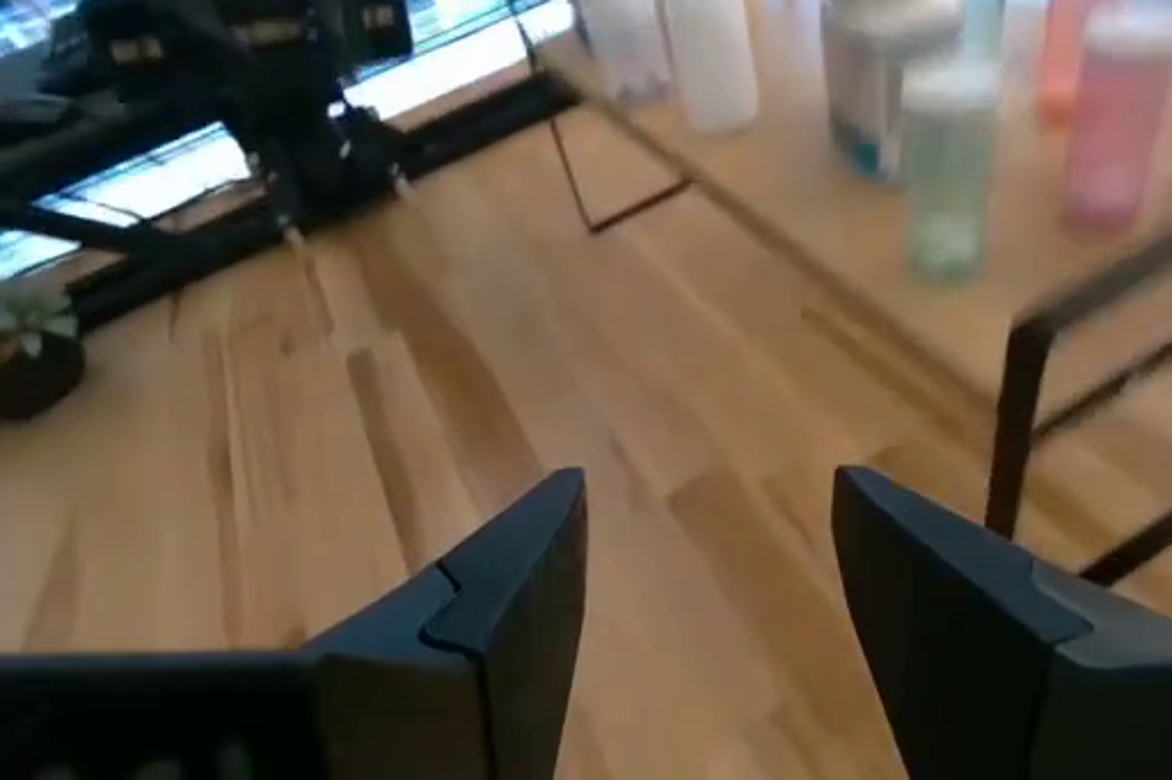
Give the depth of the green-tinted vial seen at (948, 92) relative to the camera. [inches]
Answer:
7.6 in
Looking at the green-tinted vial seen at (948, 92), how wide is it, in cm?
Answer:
2.2 cm
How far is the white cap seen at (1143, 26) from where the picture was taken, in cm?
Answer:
19.3 cm
